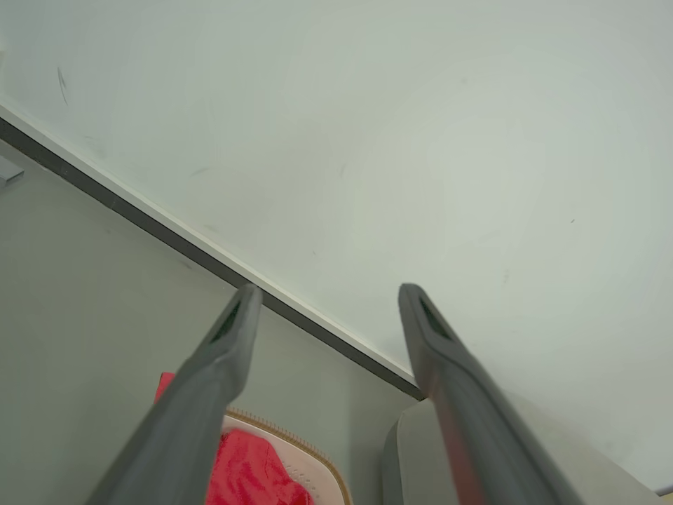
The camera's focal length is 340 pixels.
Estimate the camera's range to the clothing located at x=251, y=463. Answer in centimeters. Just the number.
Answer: 40.9
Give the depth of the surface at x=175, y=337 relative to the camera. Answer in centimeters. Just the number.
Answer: 61.0
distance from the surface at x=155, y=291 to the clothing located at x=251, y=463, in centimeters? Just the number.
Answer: 39.0
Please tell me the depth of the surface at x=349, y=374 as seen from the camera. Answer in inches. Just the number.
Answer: 34.7
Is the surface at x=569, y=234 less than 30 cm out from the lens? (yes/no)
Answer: no
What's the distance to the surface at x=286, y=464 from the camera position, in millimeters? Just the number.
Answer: 484
